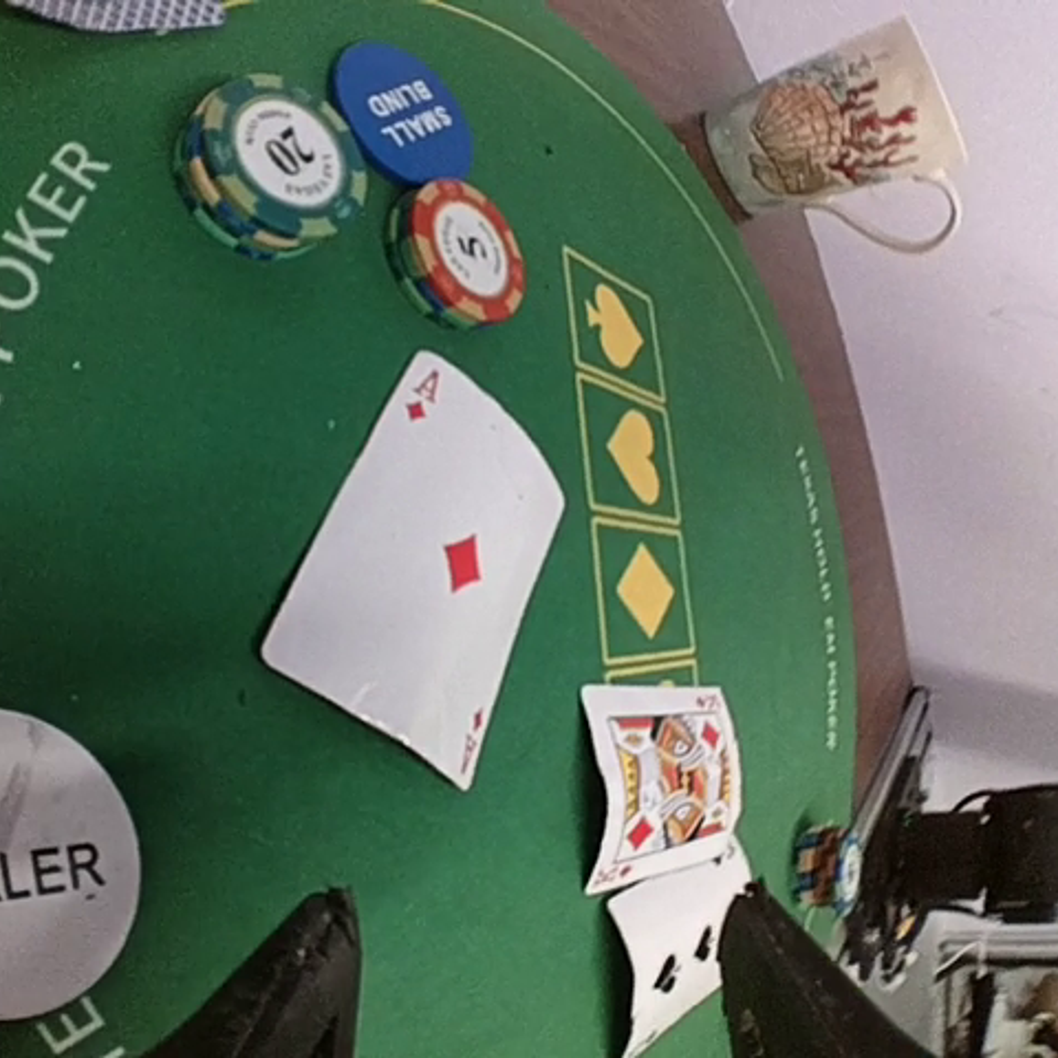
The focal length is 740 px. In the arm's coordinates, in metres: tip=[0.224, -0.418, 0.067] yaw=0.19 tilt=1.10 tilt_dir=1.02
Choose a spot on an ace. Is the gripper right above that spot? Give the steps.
Ace: at (397, 618)
Where the gripper would land: (314, 882)
Gap right in the image ~ 0.015 m
Gap up in the image ~ 0.053 m
Image right, in the arm's axes = (cos(yaw), sin(yaw)) = (cos(0.19), sin(0.19)) = (0.982, 0.189)
Image up, in the arm's axes = (-sin(yaw), cos(yaw)) = (-0.189, 0.982)
Move = gap right * image right + gap up * image up = 0.015 * (0.982, 0.189) + 0.053 * (-0.189, 0.982) = (0.005, 0.055) m
New position = tip + move = (0.224, -0.418) + (0.005, 0.055) = (0.229, -0.363) m
Length of the move = sqrt(0.005**2 + 0.055**2) = 0.055 m
Lined up (within 0.02 m)? 0.055 >= 0.02, so no
